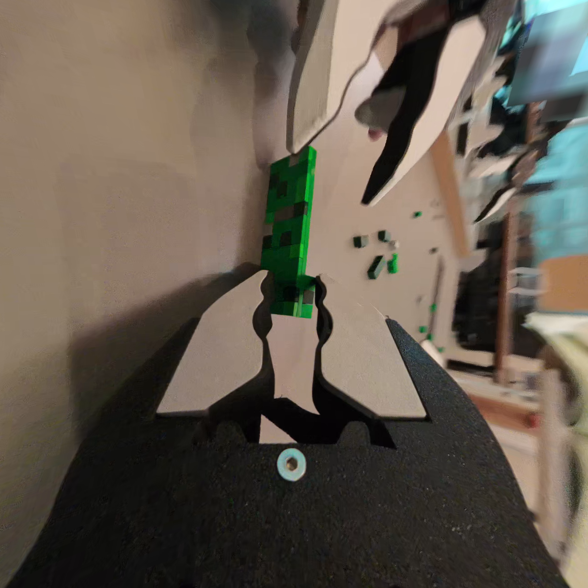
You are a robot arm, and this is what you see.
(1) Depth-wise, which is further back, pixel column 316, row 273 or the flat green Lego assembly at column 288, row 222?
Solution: Pixel column 316, row 273.
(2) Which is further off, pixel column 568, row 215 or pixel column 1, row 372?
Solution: Pixel column 568, row 215.
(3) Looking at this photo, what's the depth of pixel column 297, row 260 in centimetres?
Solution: 13.6 cm.
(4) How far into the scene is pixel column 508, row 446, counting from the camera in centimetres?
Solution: 257.9 cm.
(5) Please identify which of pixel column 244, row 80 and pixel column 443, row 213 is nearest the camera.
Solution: Pixel column 244, row 80.
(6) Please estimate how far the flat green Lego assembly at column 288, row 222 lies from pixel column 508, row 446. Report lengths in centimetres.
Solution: 369.5 cm.
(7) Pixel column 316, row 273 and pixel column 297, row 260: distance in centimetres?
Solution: 6.5 cm.
